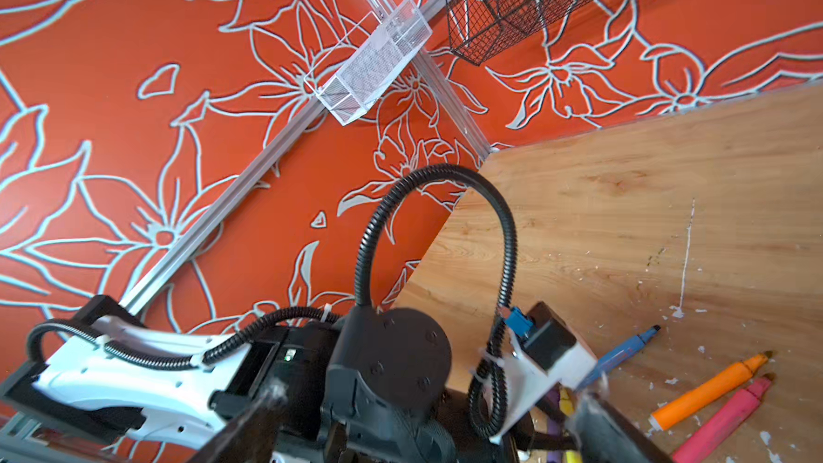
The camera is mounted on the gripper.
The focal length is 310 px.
After a quarter turn to the left, which edge would the orange pen @ column 737, row 374 be closer to, the top or bottom?
Answer:
Top
Say someone nudges the blue pen @ column 635, row 343 straight away from the middle of the picture. Would it slide left or right?
Answer:
Right
If the image centre were the origin and the x-axis pointed right, would the blue pen @ column 635, row 343's x value be positive or negative?
Answer:
Positive
Which side of the image, right or left, is farther from the orange pen @ column 737, row 374?
Answer:
Left
